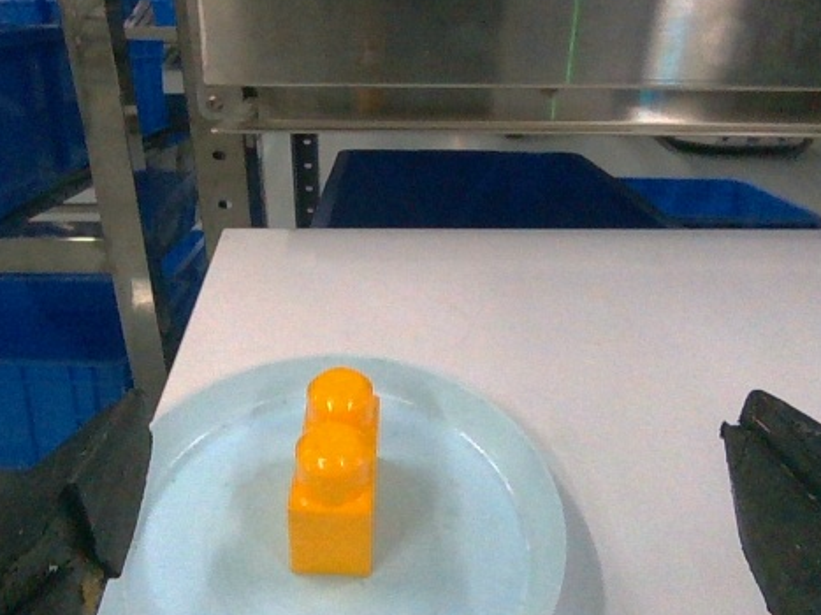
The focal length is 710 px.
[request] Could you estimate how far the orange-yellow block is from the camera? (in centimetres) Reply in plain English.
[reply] By my estimate, the orange-yellow block is 25.1 cm from the camera.
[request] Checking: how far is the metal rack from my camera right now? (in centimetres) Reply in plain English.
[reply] The metal rack is at a depth of 59.5 cm.
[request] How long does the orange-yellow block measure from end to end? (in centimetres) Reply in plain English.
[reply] From one end to the other, the orange-yellow block is roughly 7.8 cm.
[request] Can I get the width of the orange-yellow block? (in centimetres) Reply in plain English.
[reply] Width-wise, the orange-yellow block comes in at 3.0 cm.
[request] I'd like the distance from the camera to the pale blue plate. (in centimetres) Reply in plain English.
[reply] The pale blue plate is at a depth of 28.8 cm.
